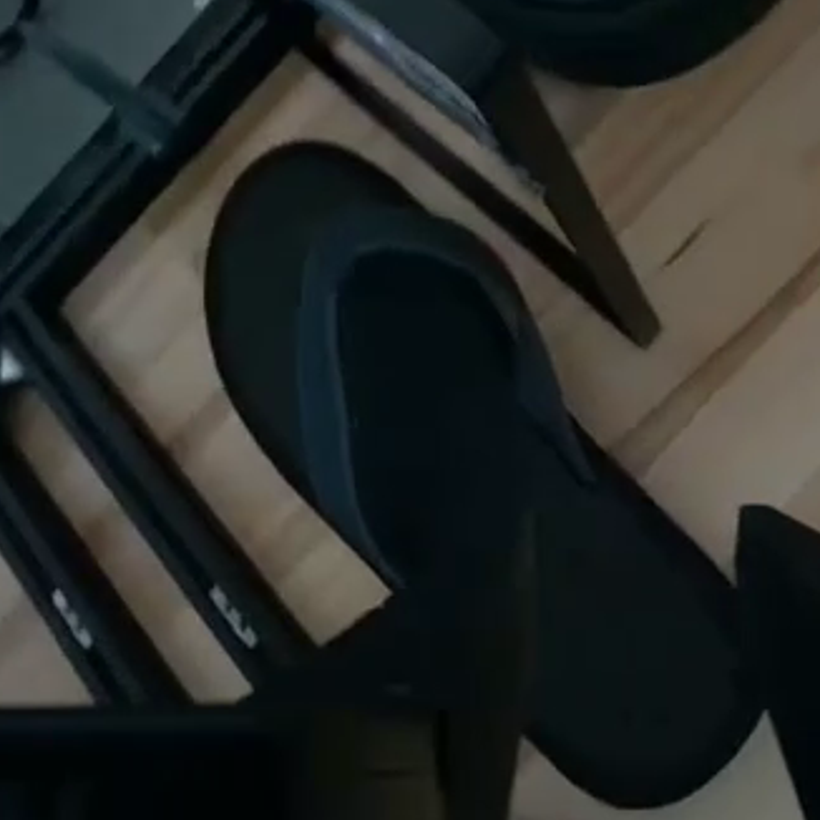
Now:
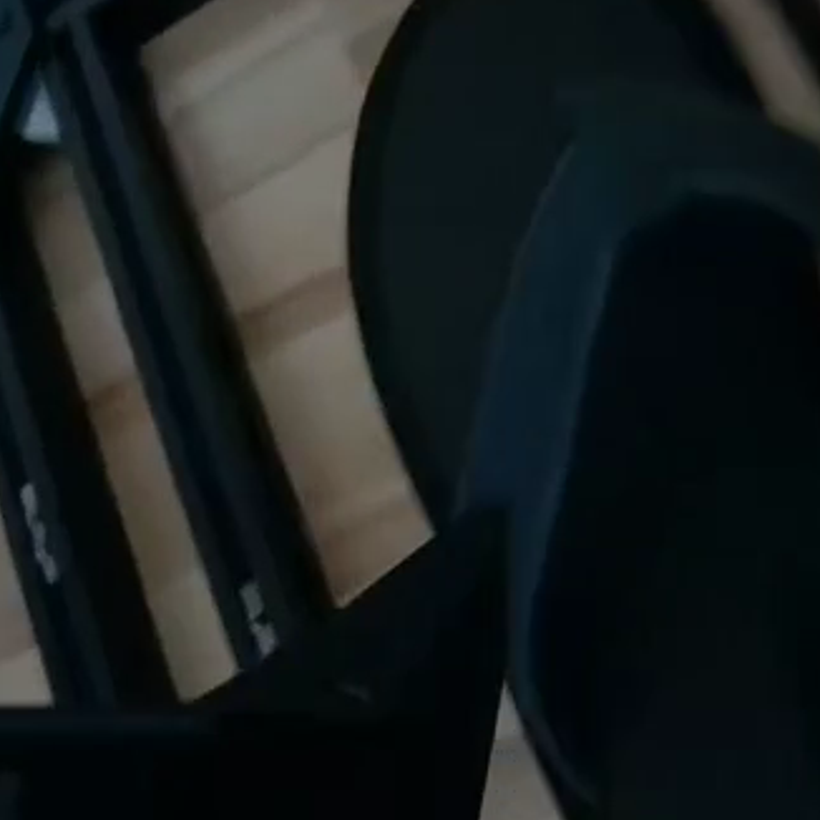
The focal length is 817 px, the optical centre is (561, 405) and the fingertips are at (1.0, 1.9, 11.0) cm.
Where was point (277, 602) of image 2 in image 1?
[235, 593]
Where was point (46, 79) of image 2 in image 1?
[6, 343]
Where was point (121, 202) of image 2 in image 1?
[75, 400]
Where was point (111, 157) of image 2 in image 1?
[60, 375]
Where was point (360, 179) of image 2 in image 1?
[214, 331]
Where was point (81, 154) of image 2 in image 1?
[41, 380]
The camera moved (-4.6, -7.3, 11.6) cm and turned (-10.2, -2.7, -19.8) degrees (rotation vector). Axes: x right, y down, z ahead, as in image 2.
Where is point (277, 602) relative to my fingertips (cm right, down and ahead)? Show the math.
Match in image 1: (235, 593)
Lens distortion: small
Without the rotation = (235, 593) rotated by (10.2, 2.7, 19.8) degrees = (264, 335)
Disparity in y = 335 - 602 = -267 px
Pixels from centre = 335 - 405 = -70 px
Depth = (focal length * move down - pixels from centre * move ahead) / disparity = (817 * (-7.3) - (-70) * 11.6) / (-267) = (-5964.1 - (-812)) / (-267) = -5152.1 / (-267) = 19.3 cm
Right of the camera = (x - centre x) * depth / focal length = (277 - 561) * 19.3 / 817 = -6.7 cm
Down from the camera = (y - centre y) * depth / focal length = (602 - 405) * 19.3 / 817 = 4.7 cm
Offset = (right, down, depth) - fingertips = (-6.7, 4.7, 19.3) - (1.0, 1.9, 11.0) = (-7.7, 2.8, 8.3) cm
Between the fingers? no
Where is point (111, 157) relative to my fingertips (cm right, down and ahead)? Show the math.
Match in image 1: (60, 375)
Lens distortion: small
Without the rotation = (60, 375) rotated by (10.2, 2.7, 19.8) degrees = (157, 67)
Disparity in y = 67 - 157 = -90 px
Pixels from centre = 67 - 405 = -338 px
Depth = (focal length * move down - pixels from centre * move ahead) / disparity = (817 * (-7.3) - (-338) * 11.6) / (-90) = (-5964.1 - (-3920.8)) / (-90) = -2043.3 / (-90) = 22.7 cm
Right of the camera = (x - centre x) * depth / focal length = (111 - 561) * 22.7 / 817 = -12.5 cm
Down from the camera = (y - centre y) * depth / focal length = (157 - 405) * 22.7 / 817 = -6.9 cm
Offset = (right, down, depth) - fingertips = (-12.5, -6.9, 22.7) - (1.0, 1.9, 11.0) = (-13.5, -8.8, 11.7) cm
Between the fingers? no
